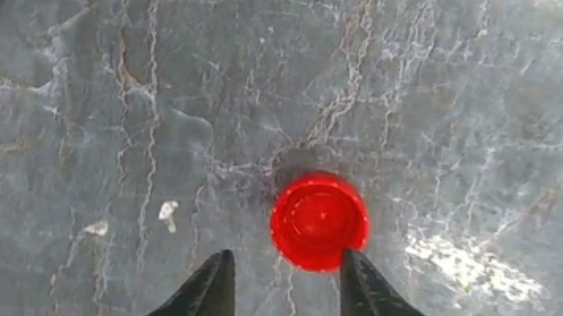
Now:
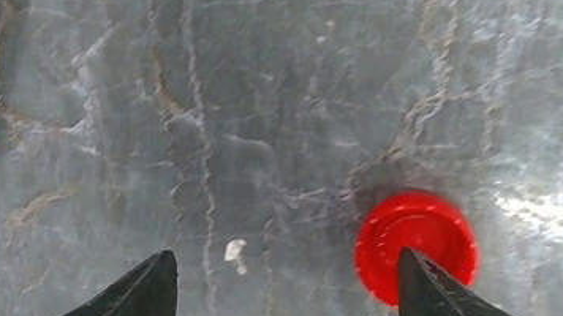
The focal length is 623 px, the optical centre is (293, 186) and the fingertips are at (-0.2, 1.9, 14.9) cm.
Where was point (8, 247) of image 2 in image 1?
out of view
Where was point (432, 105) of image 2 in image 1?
[345, 104]
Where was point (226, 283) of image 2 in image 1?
[157, 239]
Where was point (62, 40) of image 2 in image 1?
[42, 11]
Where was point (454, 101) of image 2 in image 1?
[362, 104]
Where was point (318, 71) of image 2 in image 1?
[257, 66]
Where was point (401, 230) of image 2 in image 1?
[309, 205]
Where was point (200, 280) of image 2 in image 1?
[134, 235]
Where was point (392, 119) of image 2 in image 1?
[312, 112]
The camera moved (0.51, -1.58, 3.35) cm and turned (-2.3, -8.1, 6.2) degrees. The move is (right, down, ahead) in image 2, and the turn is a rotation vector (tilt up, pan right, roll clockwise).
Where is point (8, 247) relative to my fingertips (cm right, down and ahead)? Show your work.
Same point in image 1: out of view, so can't triangulate
Depth by eye ≈ 18.8 cm
Right of the camera = (x − centre x) × depth / focal length = (8 − 293) × 18.8 / 623 = -8.6 cm
Down from the camera = (y − centre y) × depth / focal length = (247 − 186) × 18.8 / 623 = 1.8 cm
Offset = (right, down, depth) − fingertips = (-8.6, 1.8, 18.8) − (-0.2, 1.9, 14.9) = (-8.4, -0.1, 3.9) cm
Would closing now pinch that exact spot? no
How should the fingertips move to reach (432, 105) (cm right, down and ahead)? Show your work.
Same point in image 1: (345, 104)
Lens distortion: small
Without the rotation = (345, 104) rotated by (2.3, 8.1, -6.2) degrees = (425, 66)
Shift in y = 66 − 105 = -39 px
Pixels from centre = 66 − 186 = -120 px
Depth = (focal length × move down − pixels from centre × move ahead) / shift = (623 × (-1.58) − (-120) × 3.35) / (-39) = (-984.34 − (-402)) / (-39) = -582.34 / (-39) = 14.9 cm
Right of the camera = (x − centre x) × depth / focal length = (432 − 293) × 14.9 / 623 = 3.3 cm
Down from the camera = (y − centre y) × depth / focal length = (105 − 186) × 14.9 / 623 = -1.9 cm
Offset = (right, down, depth) − fingertips = (3.3, -1.9, 14.9) − (-0.2, 1.9, 14.9) = (3.5, -3.8, 0.0) cm
Would closing now pinch that exact spot? no
